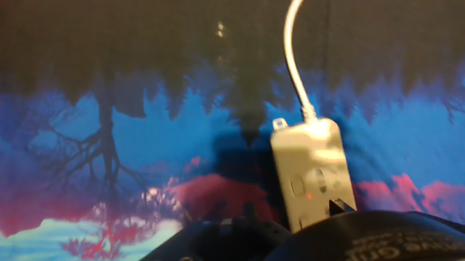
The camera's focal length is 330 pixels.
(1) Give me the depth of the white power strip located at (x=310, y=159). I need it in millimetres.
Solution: Around 342 mm.
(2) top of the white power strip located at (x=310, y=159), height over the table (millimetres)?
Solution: Around 31 mm.
